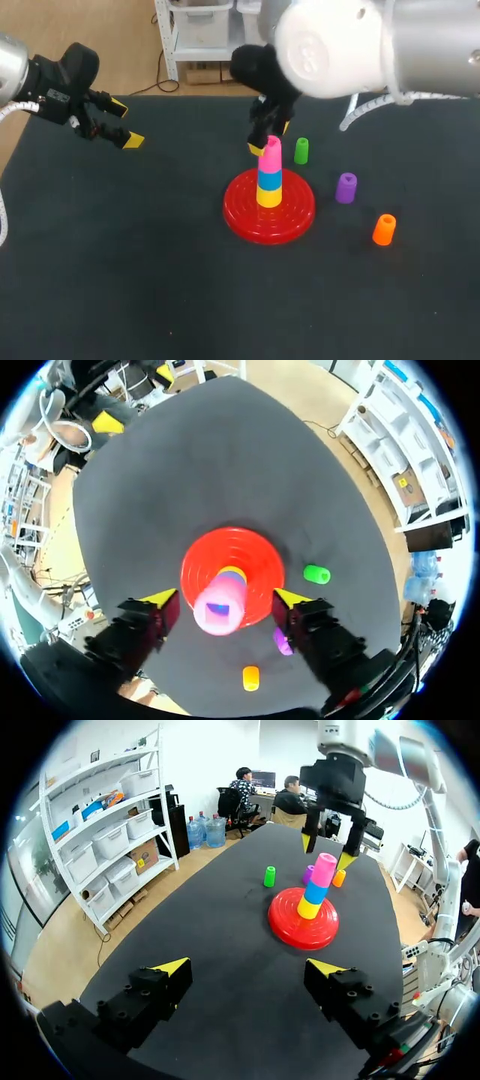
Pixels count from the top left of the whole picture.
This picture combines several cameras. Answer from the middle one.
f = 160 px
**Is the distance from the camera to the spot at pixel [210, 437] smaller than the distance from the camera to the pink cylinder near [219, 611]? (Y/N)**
N

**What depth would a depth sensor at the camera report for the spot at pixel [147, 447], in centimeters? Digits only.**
30.4

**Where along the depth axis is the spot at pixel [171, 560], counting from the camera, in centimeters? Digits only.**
27.0

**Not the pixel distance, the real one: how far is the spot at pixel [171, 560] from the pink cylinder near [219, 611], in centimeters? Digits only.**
19.9

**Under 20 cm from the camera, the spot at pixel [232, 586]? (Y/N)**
Y

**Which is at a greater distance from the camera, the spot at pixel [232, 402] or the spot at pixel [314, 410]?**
spot at pixel [314, 410]

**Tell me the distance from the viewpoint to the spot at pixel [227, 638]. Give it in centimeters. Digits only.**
24.7

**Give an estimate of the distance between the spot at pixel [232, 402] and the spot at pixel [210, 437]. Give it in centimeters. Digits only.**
14.1

